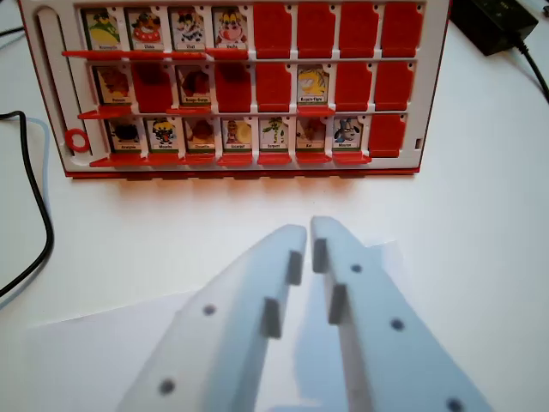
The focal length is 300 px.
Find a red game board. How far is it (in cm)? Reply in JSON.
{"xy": [232, 86], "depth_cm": 23.1}
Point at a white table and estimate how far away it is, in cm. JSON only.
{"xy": [480, 215], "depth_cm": 25.5}
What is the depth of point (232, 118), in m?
0.246
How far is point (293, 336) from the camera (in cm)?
21.3
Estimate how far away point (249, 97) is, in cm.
23.4
